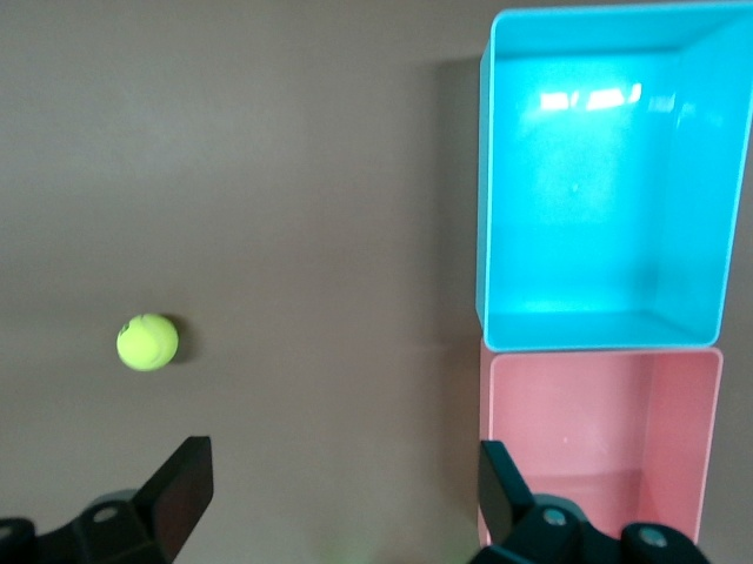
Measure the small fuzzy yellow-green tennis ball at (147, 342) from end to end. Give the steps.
Actual span ≈ 6.8 cm
Edge pixels: (147, 314), (147, 370)
Span in pixels = 370 − 314 = 56 px
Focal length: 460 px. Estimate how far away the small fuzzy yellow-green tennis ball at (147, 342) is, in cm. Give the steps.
Depth = focal length × actual span ÷ span in pixels = 460 × 6.8 ÷ 56 = 55.9 cm
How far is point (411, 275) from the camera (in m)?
0.554
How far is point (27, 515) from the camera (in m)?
0.640
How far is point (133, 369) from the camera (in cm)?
59.0
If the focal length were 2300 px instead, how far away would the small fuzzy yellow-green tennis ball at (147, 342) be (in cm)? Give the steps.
Depth = focal length × actual span ÷ span in pixels = 2300 × 6.8 ÷ 56 = 279.3 cm
